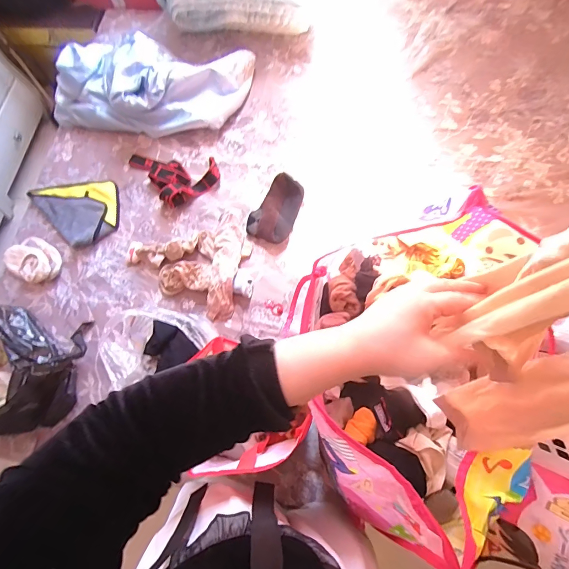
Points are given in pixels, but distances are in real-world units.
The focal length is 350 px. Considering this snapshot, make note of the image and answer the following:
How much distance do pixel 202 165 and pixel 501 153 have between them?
87.1 cm

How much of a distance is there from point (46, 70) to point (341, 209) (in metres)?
1.335

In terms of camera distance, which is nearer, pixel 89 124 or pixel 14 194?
pixel 89 124

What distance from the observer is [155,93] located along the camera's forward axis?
0.985 m

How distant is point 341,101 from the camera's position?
1.098m

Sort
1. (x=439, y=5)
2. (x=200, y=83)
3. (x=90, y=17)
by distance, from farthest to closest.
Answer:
(x=90, y=17)
(x=439, y=5)
(x=200, y=83)

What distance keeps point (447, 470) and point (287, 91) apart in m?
1.077

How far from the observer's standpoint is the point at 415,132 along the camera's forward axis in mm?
1067

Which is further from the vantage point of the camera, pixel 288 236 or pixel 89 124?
pixel 89 124

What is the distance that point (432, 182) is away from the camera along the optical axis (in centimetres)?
98.6

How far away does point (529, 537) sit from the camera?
559 millimetres

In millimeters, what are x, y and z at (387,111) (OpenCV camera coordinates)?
(320, -539, 1096)

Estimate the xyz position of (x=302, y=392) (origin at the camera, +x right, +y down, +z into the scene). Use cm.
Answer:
(1.5, 8.8, 28.6)

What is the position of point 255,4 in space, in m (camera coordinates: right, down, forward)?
(-0.089, -0.849, 1.067)

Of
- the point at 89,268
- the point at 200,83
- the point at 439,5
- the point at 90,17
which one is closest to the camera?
the point at 89,268

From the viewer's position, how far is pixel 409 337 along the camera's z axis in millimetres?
280

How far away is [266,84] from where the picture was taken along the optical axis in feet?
3.655

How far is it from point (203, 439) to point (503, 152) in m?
1.128

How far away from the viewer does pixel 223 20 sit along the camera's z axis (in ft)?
3.586

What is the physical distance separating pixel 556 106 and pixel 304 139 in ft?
2.484

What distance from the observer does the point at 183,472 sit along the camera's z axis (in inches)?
11.69

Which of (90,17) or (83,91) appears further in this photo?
(90,17)

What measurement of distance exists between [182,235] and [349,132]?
0.587 meters
